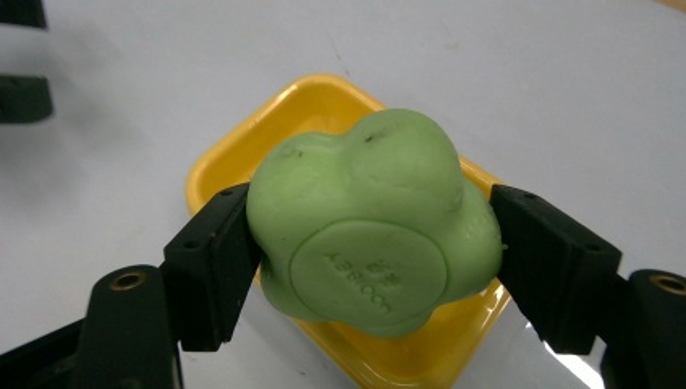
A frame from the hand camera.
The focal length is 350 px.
> Does this frame include the dish?
Yes
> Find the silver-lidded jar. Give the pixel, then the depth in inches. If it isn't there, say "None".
None
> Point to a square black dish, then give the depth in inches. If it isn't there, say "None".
None
